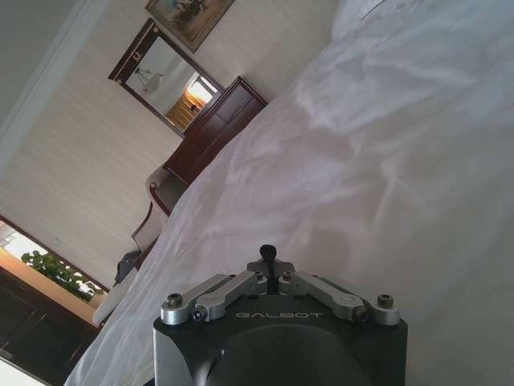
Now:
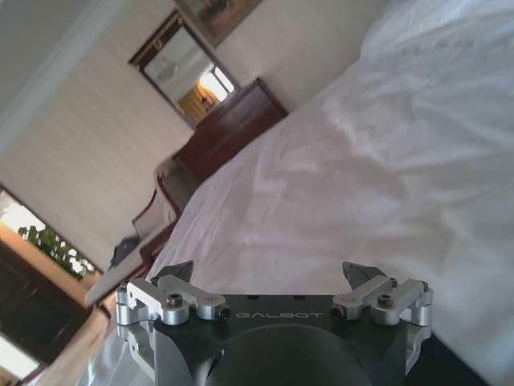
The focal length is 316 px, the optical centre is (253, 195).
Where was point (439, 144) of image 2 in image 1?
[385, 96]
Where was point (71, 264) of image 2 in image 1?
[77, 286]
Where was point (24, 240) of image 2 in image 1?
[28, 266]
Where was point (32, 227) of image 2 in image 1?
[35, 252]
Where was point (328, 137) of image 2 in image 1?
[292, 117]
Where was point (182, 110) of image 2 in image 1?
[171, 120]
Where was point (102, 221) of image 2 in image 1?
[102, 239]
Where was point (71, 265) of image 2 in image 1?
[77, 287]
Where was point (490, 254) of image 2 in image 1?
[420, 196]
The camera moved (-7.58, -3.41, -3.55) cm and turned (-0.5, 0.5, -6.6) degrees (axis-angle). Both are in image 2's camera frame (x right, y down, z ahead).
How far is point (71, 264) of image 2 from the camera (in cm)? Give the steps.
Same point in image 1: (77, 286)
Lens distortion: small
With the camera's turn undone = (77, 286) rotated by (0.5, -0.5, 6.6) degrees = (65, 262)
Disparity in x = 65 - 71 = -6 px, too small to triangulate
Depth ≈ 510.4 cm
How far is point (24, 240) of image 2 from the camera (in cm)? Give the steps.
Same point in image 1: (28, 266)
Lens distortion: small
With the camera's turn undone = (28, 266) rotated by (0.5, -0.5, 6.6) degrees = (18, 237)
Disparity in x = 18 - 24 = -6 px, too small to triangulate
Depth ≈ 463.9 cm
